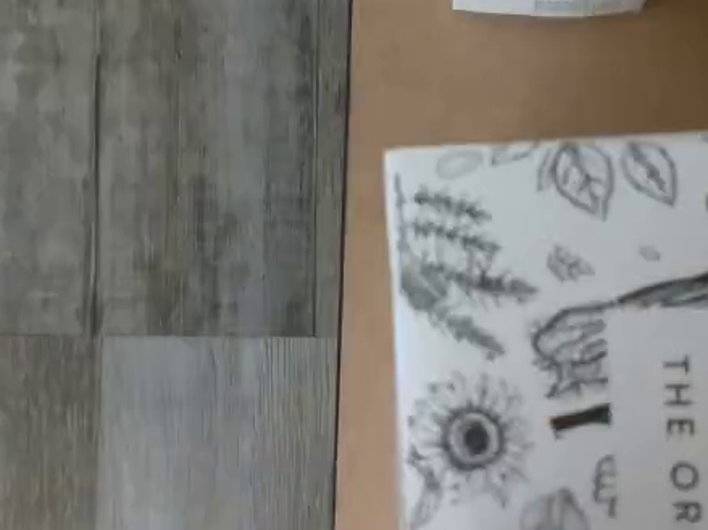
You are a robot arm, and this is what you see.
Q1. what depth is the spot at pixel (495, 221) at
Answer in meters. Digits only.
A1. 0.115

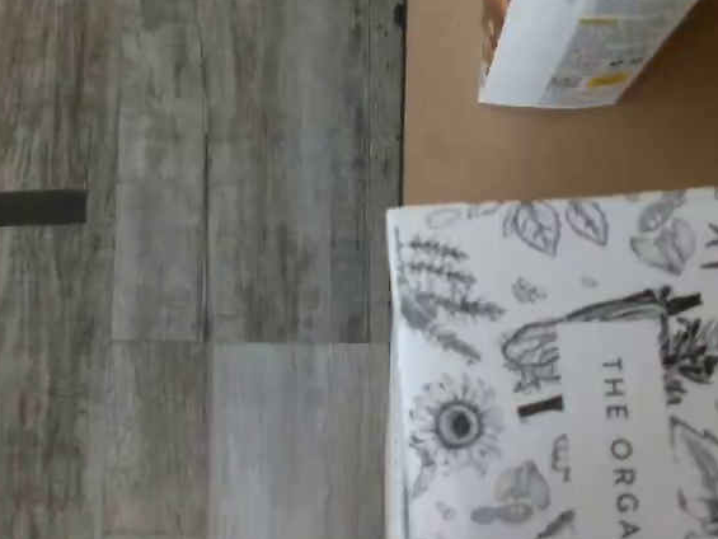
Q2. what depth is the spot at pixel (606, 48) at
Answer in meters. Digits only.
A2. 0.260

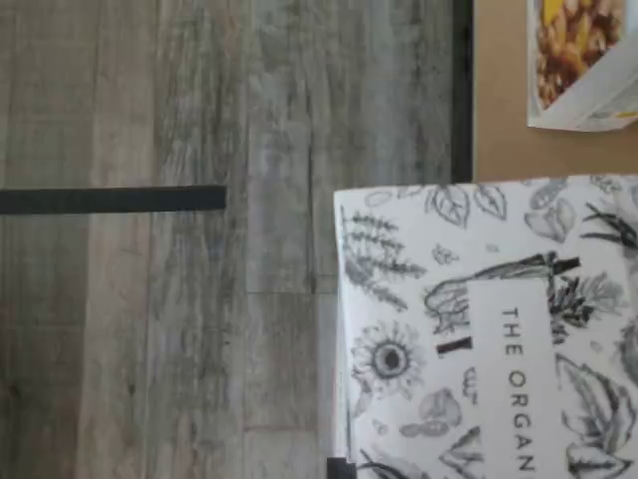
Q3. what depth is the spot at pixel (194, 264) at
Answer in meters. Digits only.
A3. 0.444

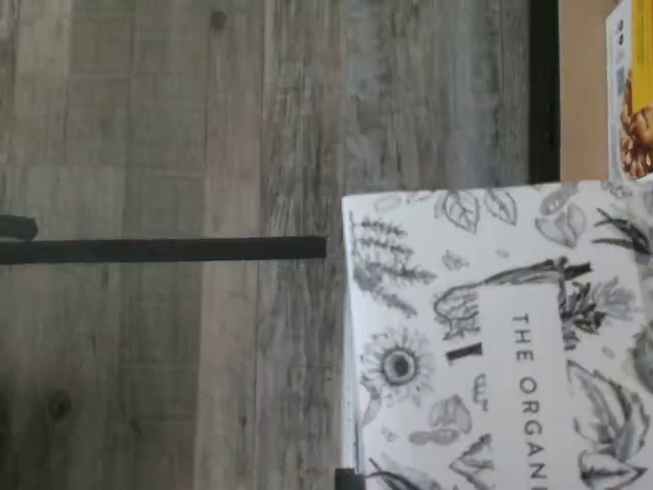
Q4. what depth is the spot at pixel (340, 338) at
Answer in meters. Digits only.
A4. 0.499

